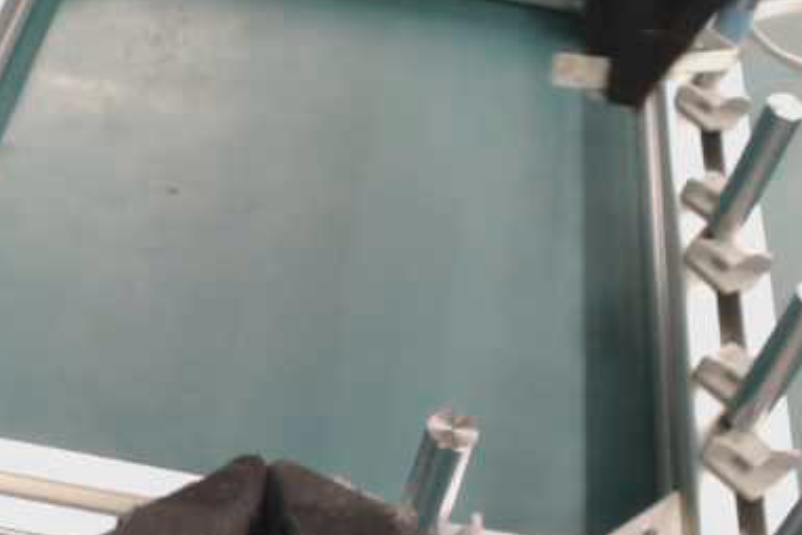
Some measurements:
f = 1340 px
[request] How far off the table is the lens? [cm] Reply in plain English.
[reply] The camera is at 31 cm.
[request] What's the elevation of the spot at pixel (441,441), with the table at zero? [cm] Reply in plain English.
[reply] Its height is 8 cm.
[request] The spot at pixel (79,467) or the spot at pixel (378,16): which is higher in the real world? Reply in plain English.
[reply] The spot at pixel (79,467) is higher.
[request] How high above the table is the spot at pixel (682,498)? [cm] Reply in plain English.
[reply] Its height is 2 cm.
